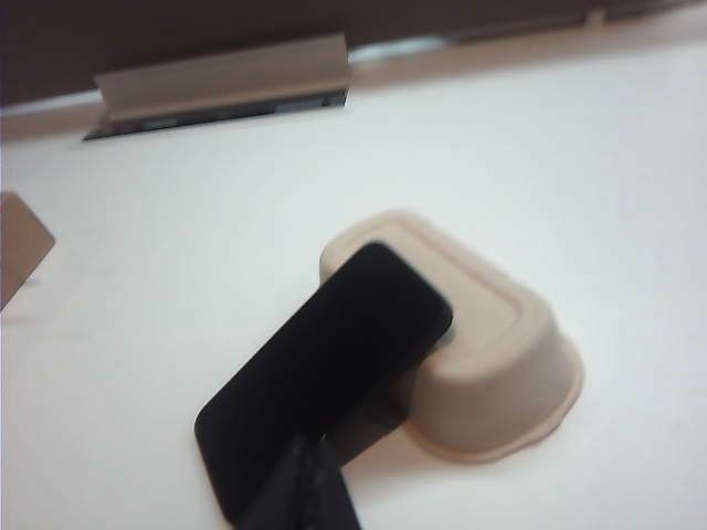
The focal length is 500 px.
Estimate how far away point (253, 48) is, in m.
0.689
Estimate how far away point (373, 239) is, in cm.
34.2
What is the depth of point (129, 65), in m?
0.728
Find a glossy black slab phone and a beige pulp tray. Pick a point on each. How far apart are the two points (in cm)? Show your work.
Glossy black slab phone: at (369, 325), depth ≈ 27.3 cm
Beige pulp tray: at (499, 383), depth ≈ 25.1 cm
Difference across the image ≈ 7.0 cm
Depth difference = 27.3 - 25.1 = 2.2 cm
Total distance = √(difference across the image² + depth difference²) = √(7.0² + 2.2²) = 7.3 cm
